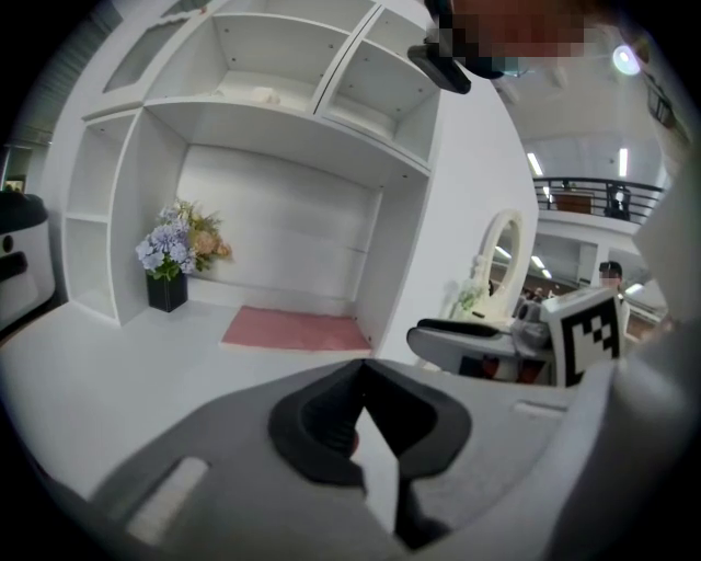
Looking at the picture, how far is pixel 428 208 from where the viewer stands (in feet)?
2.035

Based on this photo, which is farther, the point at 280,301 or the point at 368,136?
the point at 280,301

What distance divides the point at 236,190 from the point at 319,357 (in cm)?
52.4

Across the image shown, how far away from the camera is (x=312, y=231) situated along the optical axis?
1.664 feet

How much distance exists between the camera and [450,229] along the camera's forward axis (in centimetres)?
69.9

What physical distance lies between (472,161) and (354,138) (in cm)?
79.5

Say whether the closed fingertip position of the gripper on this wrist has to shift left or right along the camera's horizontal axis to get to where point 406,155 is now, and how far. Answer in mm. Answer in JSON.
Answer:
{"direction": "right", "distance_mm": 105}

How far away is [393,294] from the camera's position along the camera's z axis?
409mm

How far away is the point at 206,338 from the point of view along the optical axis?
29.7 cm

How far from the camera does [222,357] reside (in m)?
0.270

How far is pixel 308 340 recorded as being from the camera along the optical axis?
40.9 centimetres

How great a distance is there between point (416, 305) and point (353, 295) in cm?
33.5

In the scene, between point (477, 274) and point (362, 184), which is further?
point (477, 274)

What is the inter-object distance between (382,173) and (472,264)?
78.3 centimetres

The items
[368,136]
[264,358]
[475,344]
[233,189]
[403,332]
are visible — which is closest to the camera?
[475,344]

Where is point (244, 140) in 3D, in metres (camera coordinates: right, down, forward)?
(-0.285, -0.361, 0.305)

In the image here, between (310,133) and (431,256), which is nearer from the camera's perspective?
(310,133)

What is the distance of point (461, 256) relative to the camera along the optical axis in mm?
783

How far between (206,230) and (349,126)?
45.2 centimetres

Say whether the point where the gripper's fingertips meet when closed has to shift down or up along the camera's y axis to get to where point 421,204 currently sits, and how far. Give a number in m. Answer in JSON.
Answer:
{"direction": "up", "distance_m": 0.231}

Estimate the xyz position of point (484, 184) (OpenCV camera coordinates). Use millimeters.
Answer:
(735, -537, 713)

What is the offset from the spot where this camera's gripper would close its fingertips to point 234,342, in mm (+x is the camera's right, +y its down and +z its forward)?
(-276, 88, 200)

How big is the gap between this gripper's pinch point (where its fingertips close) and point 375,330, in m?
0.362

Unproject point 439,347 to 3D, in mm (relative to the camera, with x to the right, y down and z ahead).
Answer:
(76, 61, 132)

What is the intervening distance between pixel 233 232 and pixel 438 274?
33.26 inches

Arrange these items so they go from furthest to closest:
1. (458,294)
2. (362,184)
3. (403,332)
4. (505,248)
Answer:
1. (505,248)
2. (458,294)
3. (403,332)
4. (362,184)

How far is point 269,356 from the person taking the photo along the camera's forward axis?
1.062 ft
